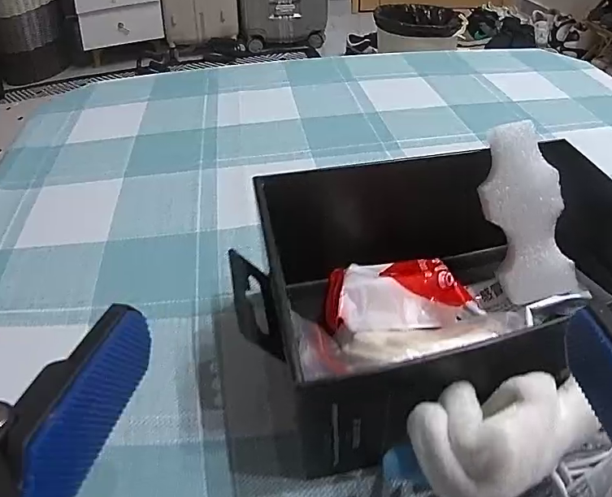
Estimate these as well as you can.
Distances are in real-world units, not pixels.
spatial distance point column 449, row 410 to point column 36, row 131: 0.469 metres
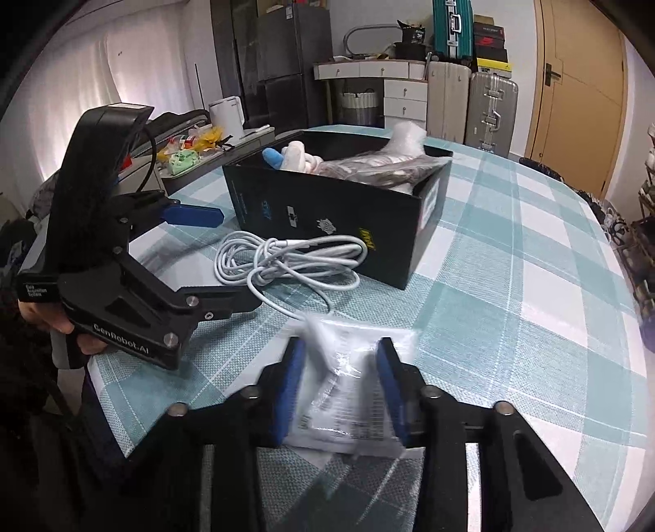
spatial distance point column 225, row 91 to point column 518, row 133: 3.399 metres
